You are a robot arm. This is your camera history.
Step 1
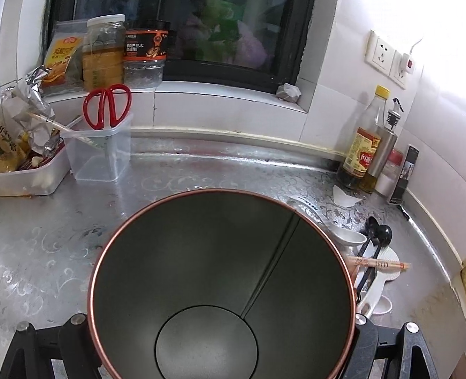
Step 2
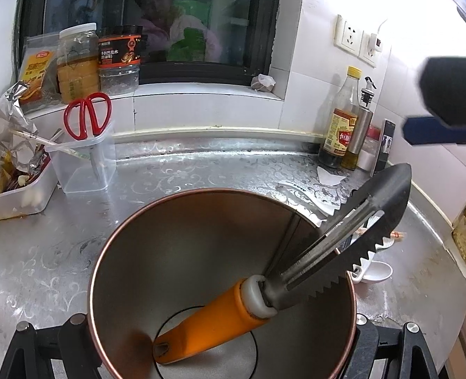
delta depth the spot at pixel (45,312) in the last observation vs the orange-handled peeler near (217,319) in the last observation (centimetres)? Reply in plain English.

The spot at pixel (45,312) in the last observation is more remote from the camera than the orange-handled peeler near (217,319) in the last observation by 3.6cm.

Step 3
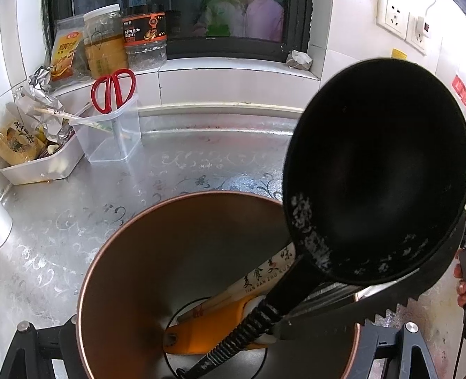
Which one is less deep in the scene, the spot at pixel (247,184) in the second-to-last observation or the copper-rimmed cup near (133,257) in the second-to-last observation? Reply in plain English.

Comparing how far the spot at pixel (247,184) in the second-to-last observation and the copper-rimmed cup near (133,257) in the second-to-last observation are from the camera, the nearer is the copper-rimmed cup near (133,257) in the second-to-last observation.

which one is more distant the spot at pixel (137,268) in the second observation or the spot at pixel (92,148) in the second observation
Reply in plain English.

Given the spot at pixel (137,268) in the second observation and the spot at pixel (92,148) in the second observation, the farther one from the lens is the spot at pixel (92,148) in the second observation.

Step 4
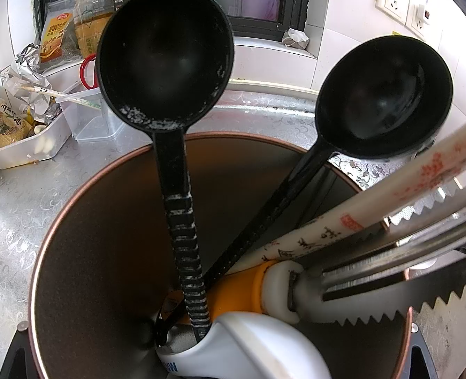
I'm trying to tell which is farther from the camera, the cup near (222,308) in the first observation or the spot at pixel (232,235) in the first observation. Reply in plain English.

Of the cup near (222,308) in the first observation and the spot at pixel (232,235) in the first observation, the one farther from the camera is the cup near (222,308) in the first observation.

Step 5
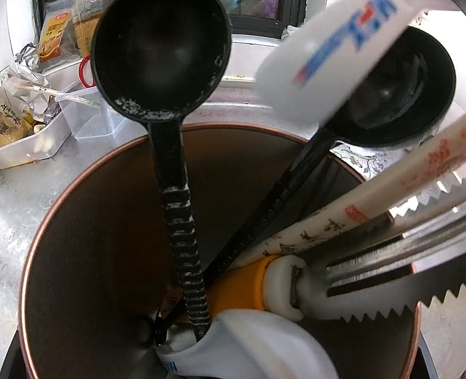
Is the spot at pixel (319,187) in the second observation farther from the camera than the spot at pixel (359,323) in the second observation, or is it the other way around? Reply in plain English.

Between the spot at pixel (359,323) in the second observation and the spot at pixel (319,187) in the second observation, the one that lies farther from the camera is the spot at pixel (319,187) in the second observation.

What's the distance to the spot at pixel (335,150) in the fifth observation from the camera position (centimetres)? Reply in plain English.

Looking through the camera, the spot at pixel (335,150) in the fifth observation is about 31.1cm away.

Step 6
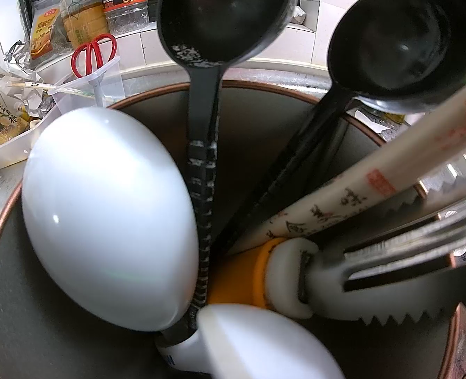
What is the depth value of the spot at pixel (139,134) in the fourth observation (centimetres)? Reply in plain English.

The spot at pixel (139,134) in the fourth observation appears at a camera distance of 30.0cm.

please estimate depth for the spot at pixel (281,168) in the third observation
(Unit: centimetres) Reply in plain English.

The distance from the camera to the spot at pixel (281,168) in the third observation comes out to 32.6cm.

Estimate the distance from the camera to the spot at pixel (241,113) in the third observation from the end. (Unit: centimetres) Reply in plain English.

The spot at pixel (241,113) in the third observation from the end sits 36.3cm from the camera.

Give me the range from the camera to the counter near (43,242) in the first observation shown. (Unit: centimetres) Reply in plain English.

The z-distance from the camera to the counter near (43,242) in the first observation shown is 17.8cm.

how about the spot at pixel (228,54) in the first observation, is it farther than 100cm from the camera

No

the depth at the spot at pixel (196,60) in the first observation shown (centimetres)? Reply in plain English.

The camera is separated from the spot at pixel (196,60) in the first observation shown by 40.9cm.

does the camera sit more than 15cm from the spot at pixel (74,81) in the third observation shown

Yes

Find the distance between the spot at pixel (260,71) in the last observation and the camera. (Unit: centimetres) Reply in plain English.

The spot at pixel (260,71) in the last observation appears at a camera distance of 34.2cm.

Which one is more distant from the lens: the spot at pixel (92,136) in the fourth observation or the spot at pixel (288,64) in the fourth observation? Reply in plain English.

Between the spot at pixel (92,136) in the fourth observation and the spot at pixel (288,64) in the fourth observation, the object deeper in the scene is the spot at pixel (288,64) in the fourth observation.

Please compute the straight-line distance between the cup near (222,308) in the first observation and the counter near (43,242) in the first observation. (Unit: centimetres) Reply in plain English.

The real-world distance between the cup near (222,308) in the first observation and the counter near (43,242) in the first observation is approximately 23.2cm.

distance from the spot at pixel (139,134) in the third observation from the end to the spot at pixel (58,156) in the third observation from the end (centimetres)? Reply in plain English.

As the crow flies, the spot at pixel (139,134) in the third observation from the end to the spot at pixel (58,156) in the third observation from the end is 14.5cm.

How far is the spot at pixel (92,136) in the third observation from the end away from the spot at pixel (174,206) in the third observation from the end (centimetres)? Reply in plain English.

The estimated distance from the spot at pixel (174,206) in the third observation from the end to the spot at pixel (92,136) in the third observation from the end is 31.5cm.

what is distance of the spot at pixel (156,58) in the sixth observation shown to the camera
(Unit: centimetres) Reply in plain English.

The image puts the spot at pixel (156,58) in the sixth observation shown at a depth of 30.3cm.

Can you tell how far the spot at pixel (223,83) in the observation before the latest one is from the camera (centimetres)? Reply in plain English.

The camera sees the spot at pixel (223,83) in the observation before the latest one at a depth of 35.1cm.

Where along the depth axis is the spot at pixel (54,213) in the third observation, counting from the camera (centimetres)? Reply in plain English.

The depth of the spot at pixel (54,213) in the third observation is 22.8cm.

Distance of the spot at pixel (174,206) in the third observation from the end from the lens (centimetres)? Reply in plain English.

As far as I can tell, the spot at pixel (174,206) in the third observation from the end is 6.3cm from the camera.

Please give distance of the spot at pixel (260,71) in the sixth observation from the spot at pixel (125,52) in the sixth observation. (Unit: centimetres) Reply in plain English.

Measured point to point, the spot at pixel (260,71) in the sixth observation and the spot at pixel (125,52) in the sixth observation are 23.9cm apart.

